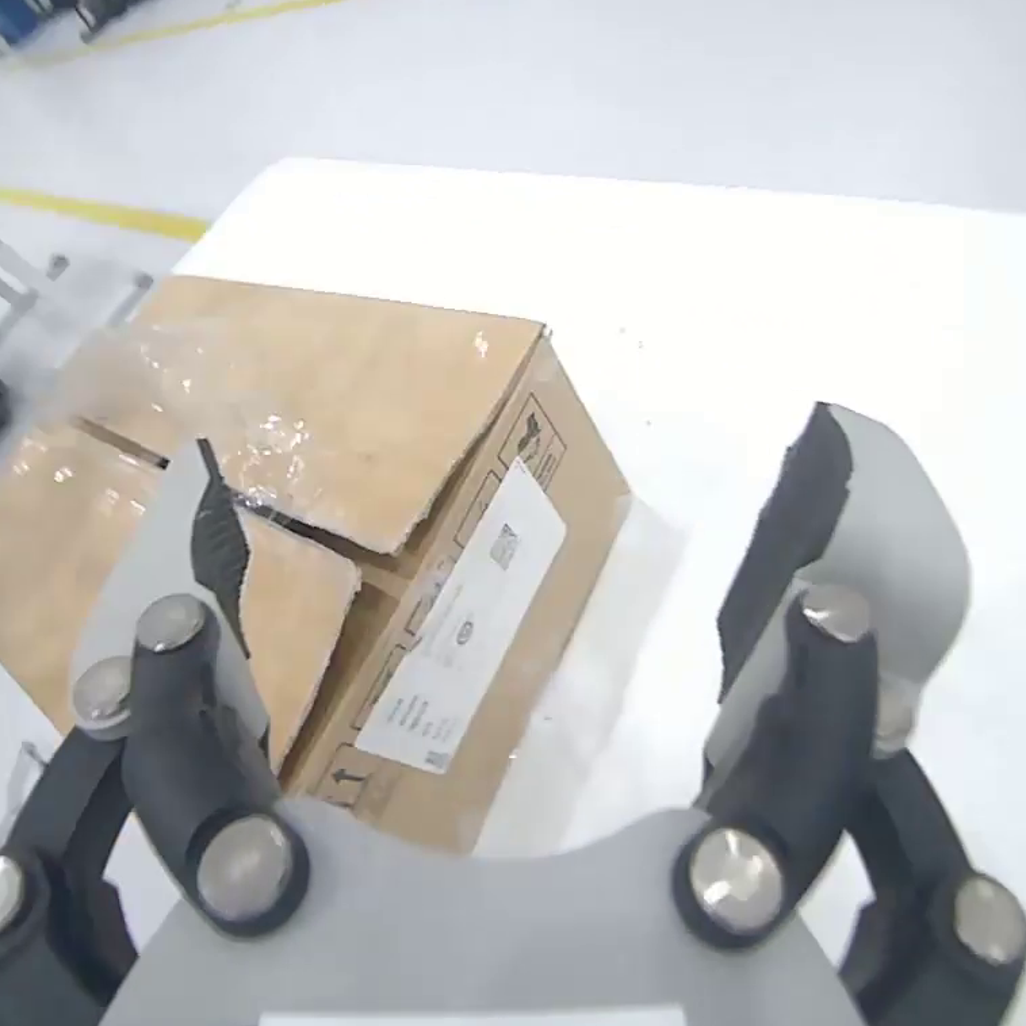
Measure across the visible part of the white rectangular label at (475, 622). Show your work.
Physical span ≈ 13.2 cm
Edges: (397, 761), (547, 497)
Apparent span = √((547 - 397)² + (761 - 497)²) = 304 px
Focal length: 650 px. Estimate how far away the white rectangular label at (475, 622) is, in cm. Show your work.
Depth = focal length · physical span / apparent span = 650 · 13.2 / 304 = 28.2 cm
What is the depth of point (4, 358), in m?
2.331
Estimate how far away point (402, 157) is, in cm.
191.3
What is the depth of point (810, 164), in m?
1.281
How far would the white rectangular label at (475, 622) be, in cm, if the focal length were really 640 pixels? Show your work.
Depth = focal length · physical span / apparent span = 640 · 13.2 / 304 = 27.8 cm
